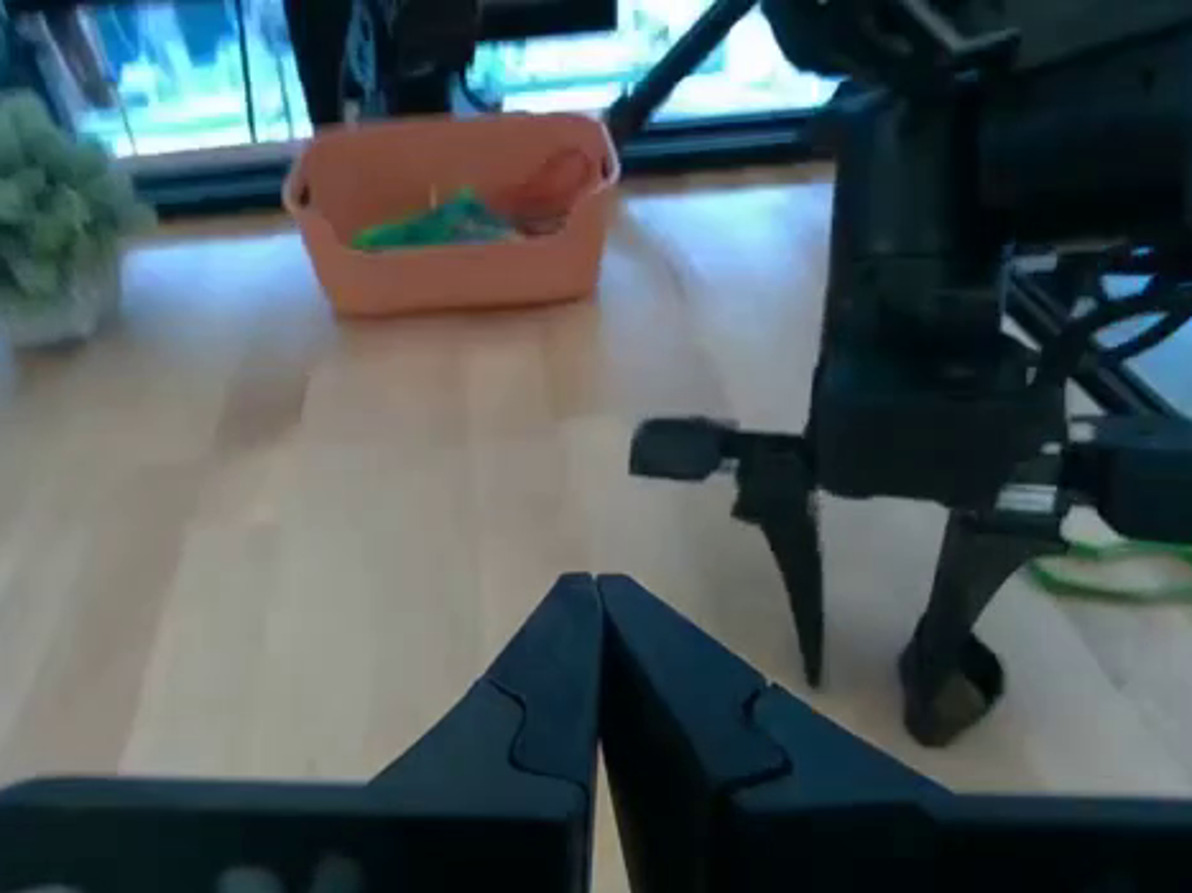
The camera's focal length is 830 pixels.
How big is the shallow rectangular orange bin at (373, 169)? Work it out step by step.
Real size ≈ 18.5 cm
Edge pixels: (299, 224), (612, 201)
Size in the image = √((612 - 299)² + (224 - 201)²) = 314 px
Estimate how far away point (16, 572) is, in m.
0.388
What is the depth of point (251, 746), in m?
0.312
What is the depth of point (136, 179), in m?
0.697
